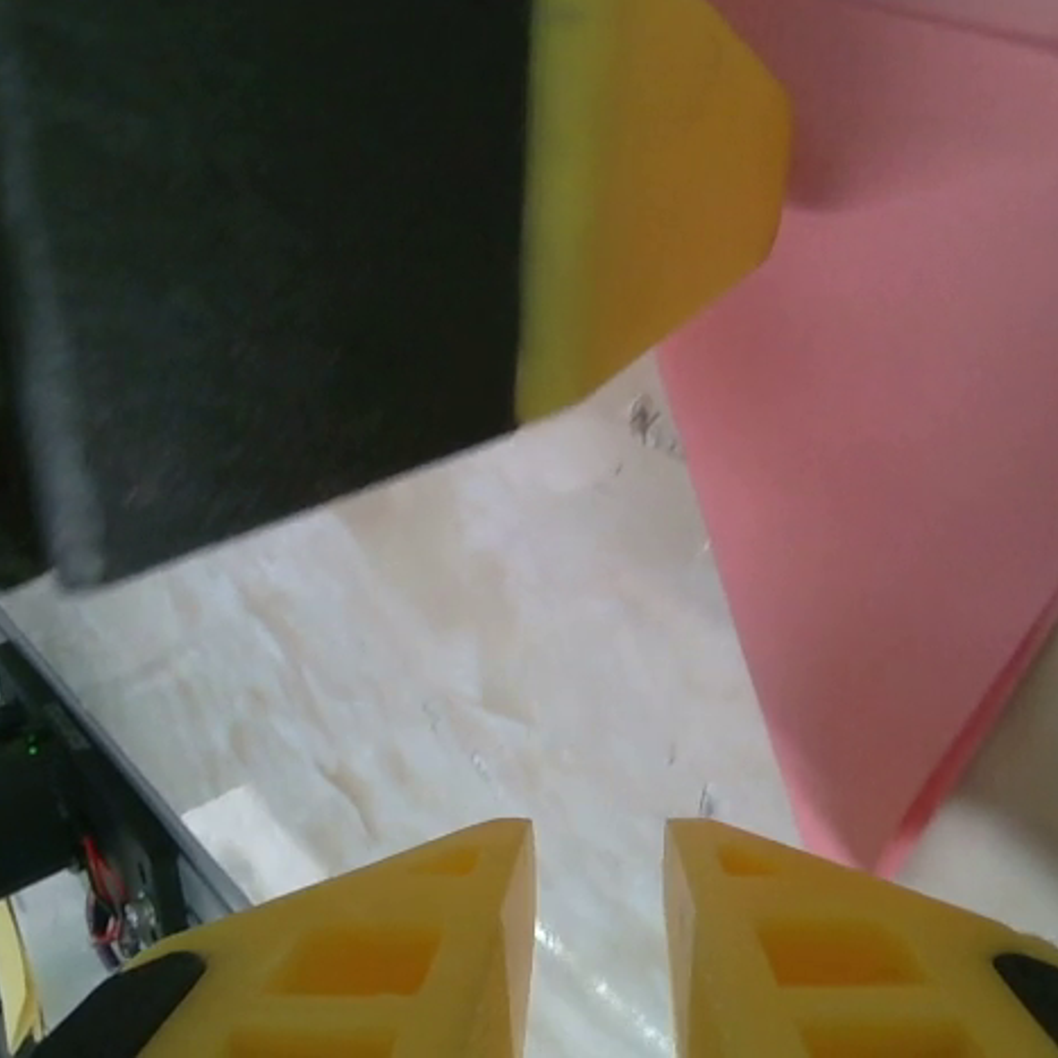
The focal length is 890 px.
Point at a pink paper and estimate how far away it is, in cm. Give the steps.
Location: (925, 411)
Edges: (944, 790), (1014, 18)
Apparent size = sqrt((1014 - 944)^2 + (790 - 18)^2) = 775 px
Real size ≈ 7.6 cm
Distance from the camera = focal length * real size / apparent size = 890 * 7.6 / 775 = 8.7 cm
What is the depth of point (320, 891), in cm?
7.3
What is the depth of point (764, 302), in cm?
9.9
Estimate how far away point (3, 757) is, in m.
0.363
